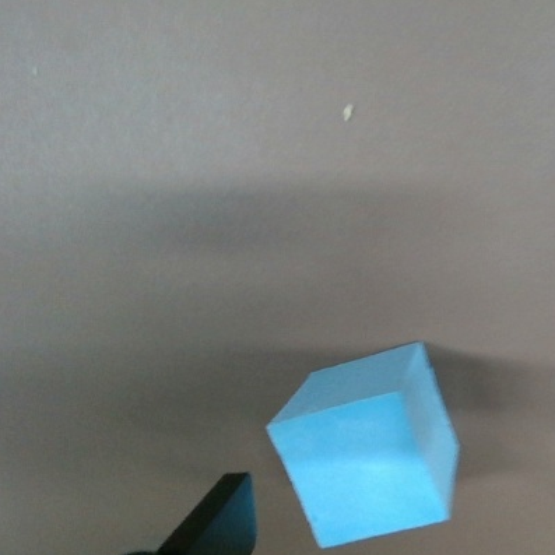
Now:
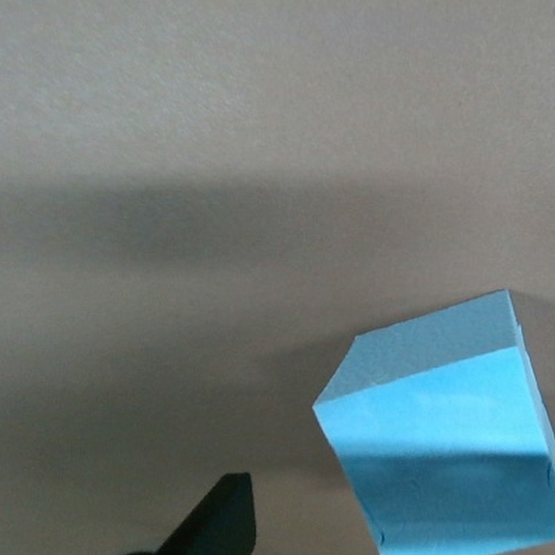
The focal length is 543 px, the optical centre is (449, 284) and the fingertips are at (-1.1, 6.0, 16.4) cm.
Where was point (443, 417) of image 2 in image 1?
[355, 437]
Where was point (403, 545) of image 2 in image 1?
[326, 522]
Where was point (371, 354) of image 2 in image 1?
[315, 389]
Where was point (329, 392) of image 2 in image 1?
[279, 416]
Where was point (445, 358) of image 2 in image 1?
[357, 396]
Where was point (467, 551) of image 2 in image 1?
[369, 528]
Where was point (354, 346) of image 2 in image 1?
[306, 381]
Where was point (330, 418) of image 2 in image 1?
[278, 435]
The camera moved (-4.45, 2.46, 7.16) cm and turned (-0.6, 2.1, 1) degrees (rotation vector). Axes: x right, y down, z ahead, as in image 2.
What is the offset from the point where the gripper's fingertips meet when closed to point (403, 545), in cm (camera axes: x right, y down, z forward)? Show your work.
Same point in image 1: (326, 522)
Lens distortion: small
Corrected for the turn = (326, 522) rotated by (0.6, -2.1, -1) degrees = (310, 520)
Shift in x = 310 - 403 = -93 px
Pixels from centre = 310 - 449 = -139 px
Depth = (focal length · move right - pixels from centre · move ahead) / shift = (543 · (-4.45) - (-139) · 7.16) / (-93) = (-2416.35 - (-995.24)) / (-93) = -1421.11 / (-93) = 15.3 cm
Right of the camera = (x - centre x) · depth / focal length = (403 - 449) · 15.3 / 543 = -1.3 cm
Down from the camera = (y - centre y) · depth / focal length = (545 - 284) · 15.3 / 543 = 7.4 cm
From the fingertips = (right, down, depth) - fingertips = (-1.3, 7.4, 15.3) - (-1.1, 6.0, 16.4) = (-0.2, 1.4, -1.1) cm
Between the fingers? maybe
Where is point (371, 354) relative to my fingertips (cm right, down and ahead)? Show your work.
Same point in image 1: (315, 389)
Lens distortion: small
Corrected for the turn = (315, 389) rotated by (0.6, -2.1, -1) degrees = (296, 387)
Shift in x = 296 - 371 = -75 px
Pixels from centre = 296 - 449 = -153 px
Depth = (focal length · move right - pixels from centre · move ahead) / shift = (543 · (-4.45) - (-153) · 7.16) / (-75) = (-2416.35 - (-1095.48)) / (-75) = -1320.87 / (-75) = 17.6 cm
Right of the camera = (x - centre x) · depth / focal length = (371 - 449) · 17.6 / 543 = -2.5 cm
Down from the camera = (y - centre y) · depth / focal length = (354 - 284) · 17.6 / 543 = 2.3 cm
From the fingertips = (right, down, depth) - fingertips = (-2.5, 2.3, 17.6) - (-1.1, 6.0, 16.4) = (-1.4, -3.7, 1.2) cm
Between the fingers? no
